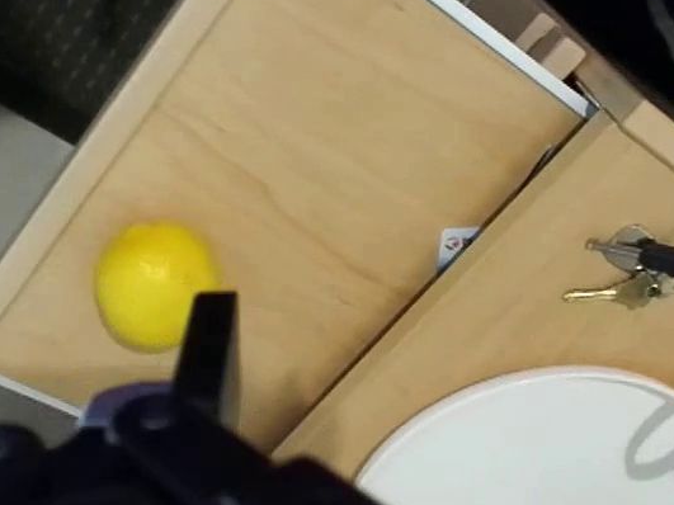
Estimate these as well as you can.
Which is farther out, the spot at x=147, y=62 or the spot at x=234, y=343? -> the spot at x=147, y=62
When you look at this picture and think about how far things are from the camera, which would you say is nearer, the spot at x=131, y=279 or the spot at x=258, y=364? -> the spot at x=131, y=279
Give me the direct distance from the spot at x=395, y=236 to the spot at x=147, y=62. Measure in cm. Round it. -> 18 cm
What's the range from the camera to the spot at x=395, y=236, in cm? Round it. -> 57 cm
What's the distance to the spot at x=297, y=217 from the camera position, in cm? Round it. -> 55 cm
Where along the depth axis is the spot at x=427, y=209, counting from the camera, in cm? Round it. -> 56 cm
